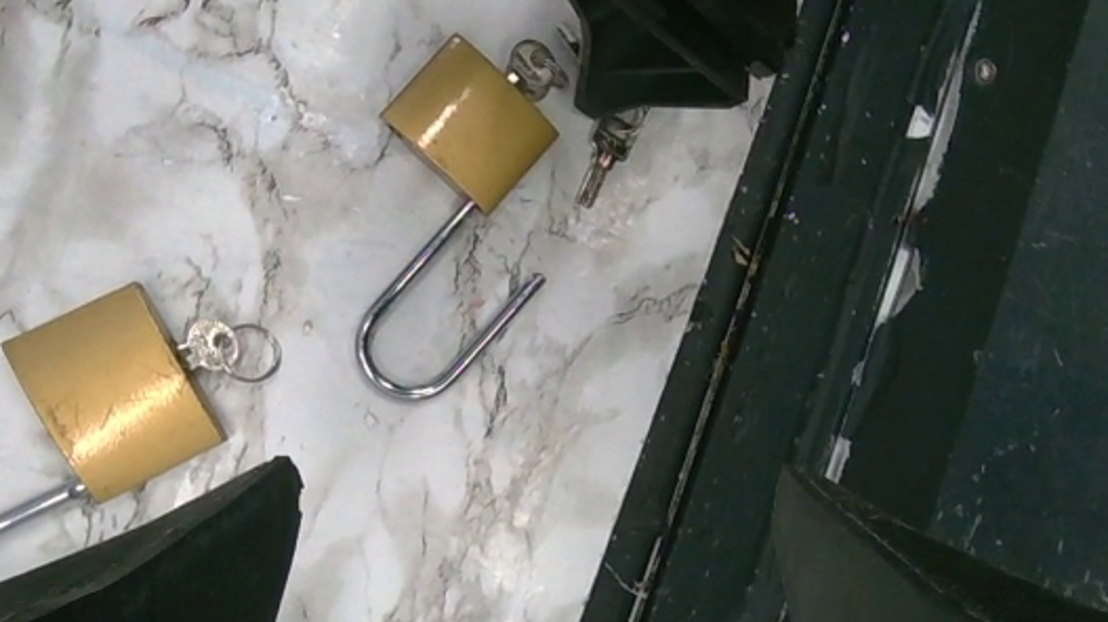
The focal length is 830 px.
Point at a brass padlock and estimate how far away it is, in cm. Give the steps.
Pixel: (106, 375)
Edge pixels: (18, 337), (108, 499)
Size in the image = sqrt((108 - 18)^2 + (499 - 337)^2) = 185 px
Actual size: about 6.5 cm
Distance = focal length * actual size / size in the image = 830 * 6.5 / 185 = 29.2 cm
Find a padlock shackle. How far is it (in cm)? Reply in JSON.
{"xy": [72, 490], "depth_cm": 30.5}
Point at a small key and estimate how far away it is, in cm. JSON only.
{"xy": [614, 137], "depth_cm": 35.2}
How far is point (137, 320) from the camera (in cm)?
29.5
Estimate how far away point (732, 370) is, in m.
0.376
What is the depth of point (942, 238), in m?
0.397
